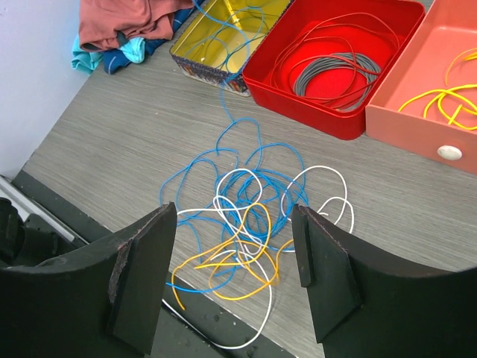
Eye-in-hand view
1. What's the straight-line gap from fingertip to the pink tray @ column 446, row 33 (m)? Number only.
0.425
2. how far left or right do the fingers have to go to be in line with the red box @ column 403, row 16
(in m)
right: 0.219
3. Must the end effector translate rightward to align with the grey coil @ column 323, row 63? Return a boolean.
true
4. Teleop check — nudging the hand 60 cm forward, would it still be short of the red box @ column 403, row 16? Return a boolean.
false
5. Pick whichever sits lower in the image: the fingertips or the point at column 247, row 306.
the point at column 247, row 306
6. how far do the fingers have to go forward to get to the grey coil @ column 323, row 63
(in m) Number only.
0.328
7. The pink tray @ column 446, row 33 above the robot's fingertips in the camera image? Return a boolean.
true
